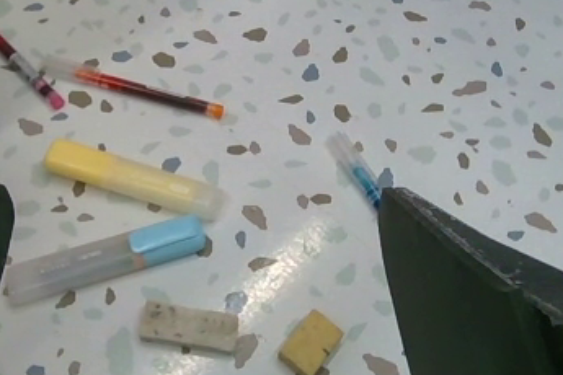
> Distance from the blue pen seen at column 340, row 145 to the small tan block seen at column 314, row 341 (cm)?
14.0 centimeters
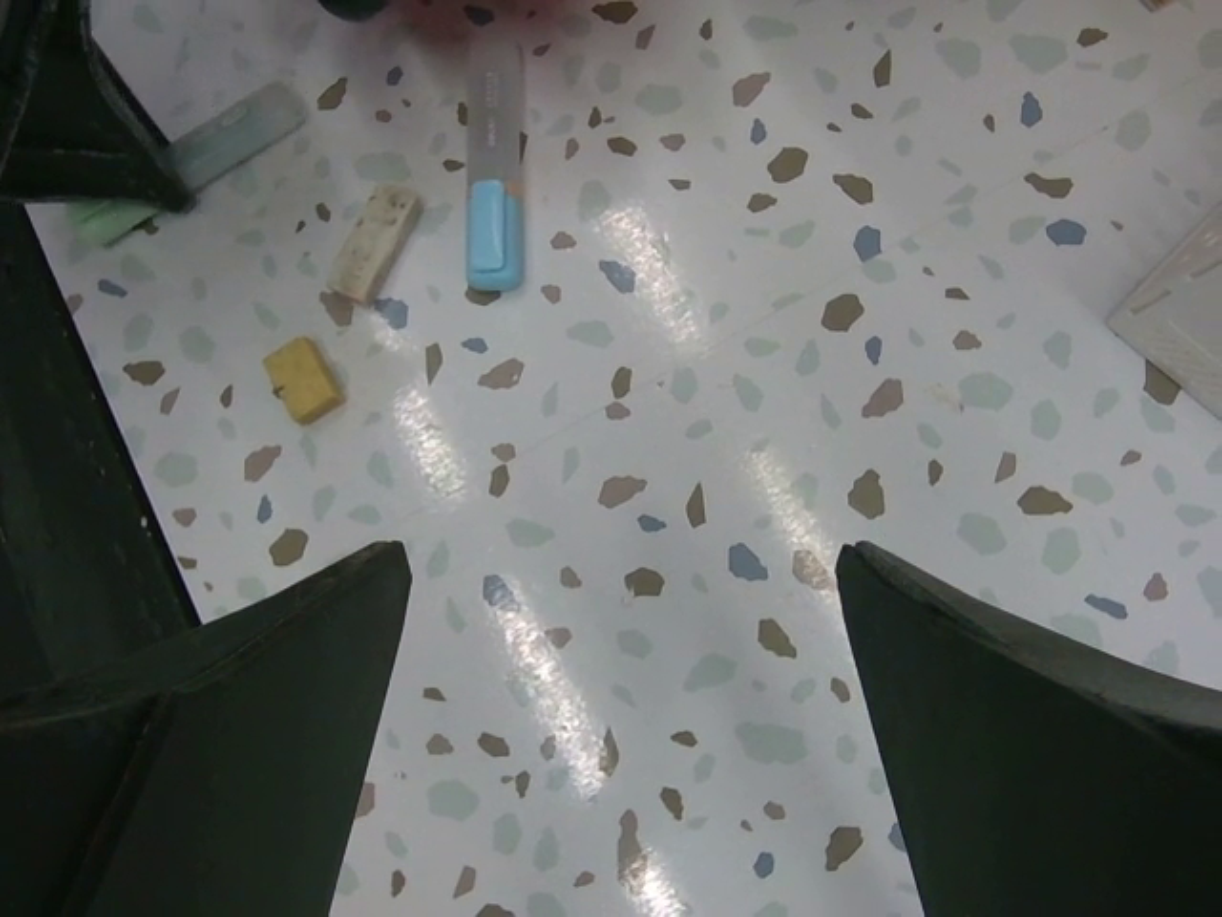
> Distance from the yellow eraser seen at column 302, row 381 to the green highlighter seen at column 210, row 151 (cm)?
12.9 centimeters
